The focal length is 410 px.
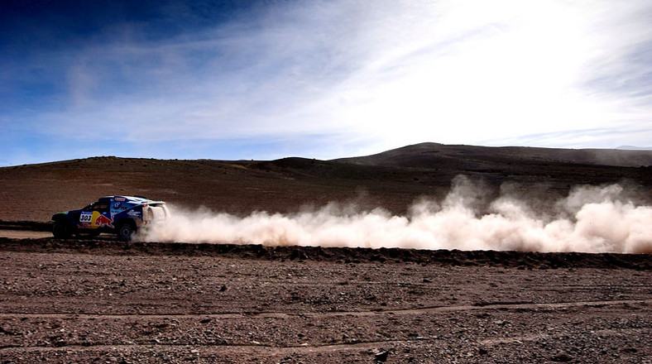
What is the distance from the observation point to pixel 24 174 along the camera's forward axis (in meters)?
47.2

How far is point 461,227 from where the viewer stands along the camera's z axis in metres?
18.8

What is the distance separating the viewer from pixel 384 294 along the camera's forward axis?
28.5ft

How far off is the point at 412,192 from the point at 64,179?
37.5 meters

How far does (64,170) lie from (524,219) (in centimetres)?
5208

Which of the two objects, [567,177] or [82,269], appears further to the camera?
[567,177]

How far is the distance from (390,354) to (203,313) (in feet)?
11.4

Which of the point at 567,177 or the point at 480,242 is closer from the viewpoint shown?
the point at 480,242

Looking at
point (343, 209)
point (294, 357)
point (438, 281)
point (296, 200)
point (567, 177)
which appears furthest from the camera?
point (567, 177)

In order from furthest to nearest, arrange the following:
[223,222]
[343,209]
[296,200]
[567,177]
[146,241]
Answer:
[567,177], [296,200], [343,209], [223,222], [146,241]

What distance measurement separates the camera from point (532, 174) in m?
64.1

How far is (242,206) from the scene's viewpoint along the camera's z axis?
104 ft

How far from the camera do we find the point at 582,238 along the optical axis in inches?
659

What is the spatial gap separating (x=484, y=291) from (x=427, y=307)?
6.33 feet

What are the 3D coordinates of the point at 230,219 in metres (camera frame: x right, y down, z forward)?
(-5.43, 2.14, 23.22)

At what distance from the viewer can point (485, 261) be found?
12445mm

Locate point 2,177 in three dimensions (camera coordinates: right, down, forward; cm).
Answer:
(-3515, -50, 4450)

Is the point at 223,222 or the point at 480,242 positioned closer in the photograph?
the point at 480,242

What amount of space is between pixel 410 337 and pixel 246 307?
312 centimetres

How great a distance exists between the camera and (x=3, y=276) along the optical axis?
948cm

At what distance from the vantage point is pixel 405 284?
946 cm

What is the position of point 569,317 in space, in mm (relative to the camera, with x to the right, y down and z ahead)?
(4366, 2424, 7328)

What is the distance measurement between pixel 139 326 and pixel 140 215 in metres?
10.7
